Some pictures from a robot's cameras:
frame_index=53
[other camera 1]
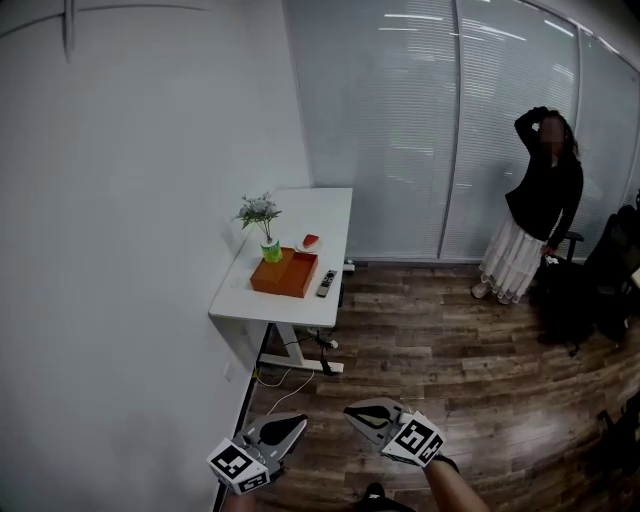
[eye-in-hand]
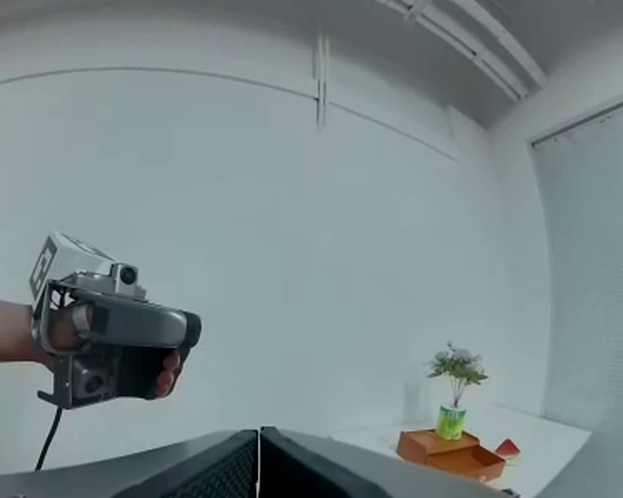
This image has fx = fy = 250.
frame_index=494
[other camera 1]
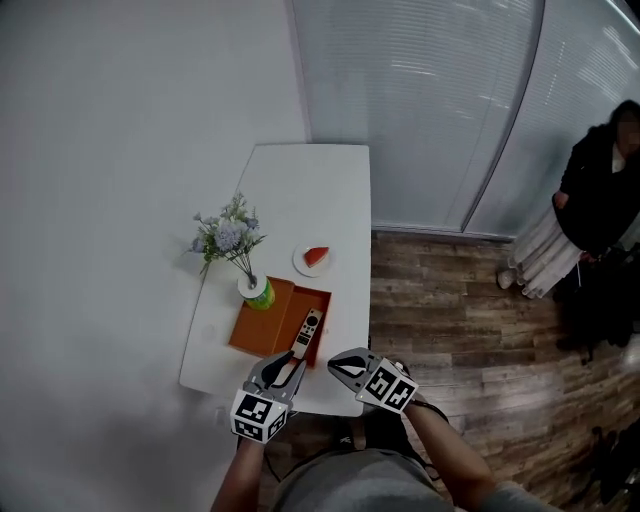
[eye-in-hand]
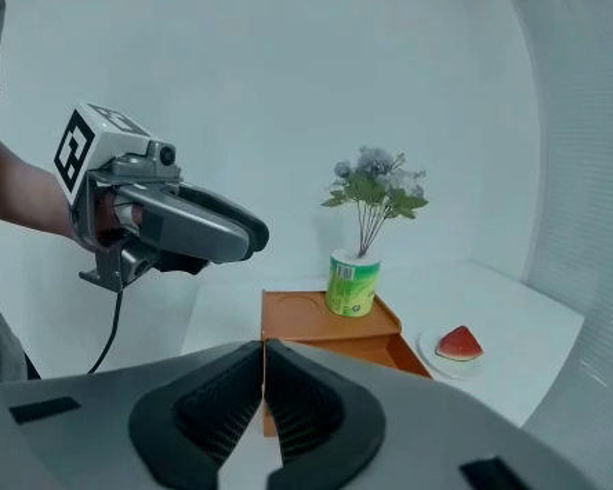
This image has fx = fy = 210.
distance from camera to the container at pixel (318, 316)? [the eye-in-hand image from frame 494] Depth: 14.8 inches.
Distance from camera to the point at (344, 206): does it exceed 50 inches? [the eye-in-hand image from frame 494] No.
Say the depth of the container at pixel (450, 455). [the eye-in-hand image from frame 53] About 23.3 inches from the camera.
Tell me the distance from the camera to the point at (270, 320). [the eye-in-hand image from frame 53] Approximately 31.6 inches.
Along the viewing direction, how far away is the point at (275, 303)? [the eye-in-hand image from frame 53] Depth: 32.4 inches.
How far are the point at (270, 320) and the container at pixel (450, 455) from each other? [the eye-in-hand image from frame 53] roughly 29.0 inches
